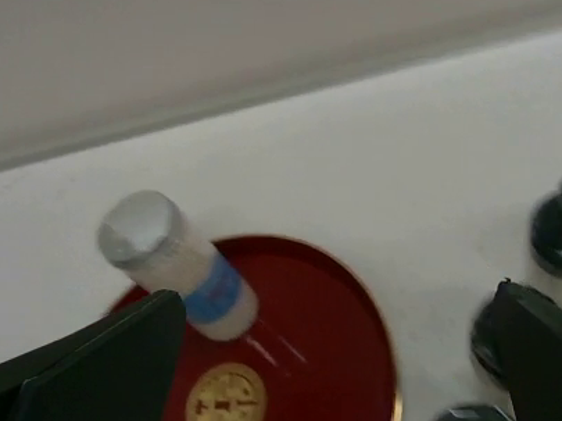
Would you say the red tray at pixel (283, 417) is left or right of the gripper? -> Left
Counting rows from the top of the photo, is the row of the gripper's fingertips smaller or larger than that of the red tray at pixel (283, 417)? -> Smaller
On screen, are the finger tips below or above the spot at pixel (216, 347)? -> Above
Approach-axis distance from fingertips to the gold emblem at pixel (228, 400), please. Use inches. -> 3.9 in
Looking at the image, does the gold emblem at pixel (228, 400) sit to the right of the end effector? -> No
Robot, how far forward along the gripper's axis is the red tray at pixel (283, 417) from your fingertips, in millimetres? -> 80 mm
